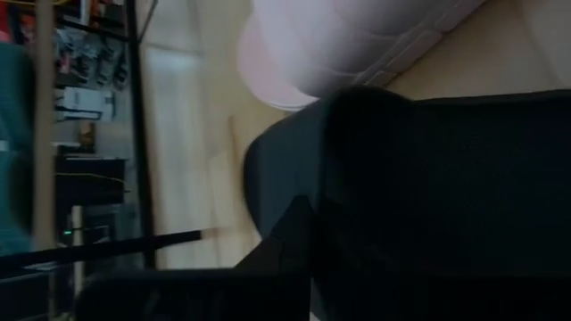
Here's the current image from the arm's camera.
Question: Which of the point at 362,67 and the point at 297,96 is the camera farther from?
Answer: the point at 297,96

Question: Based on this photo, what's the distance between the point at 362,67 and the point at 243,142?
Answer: 155 mm

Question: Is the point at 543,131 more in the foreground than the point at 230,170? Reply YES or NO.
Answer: YES

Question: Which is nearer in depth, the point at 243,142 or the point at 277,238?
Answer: the point at 277,238

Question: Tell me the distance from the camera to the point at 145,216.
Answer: 481 mm

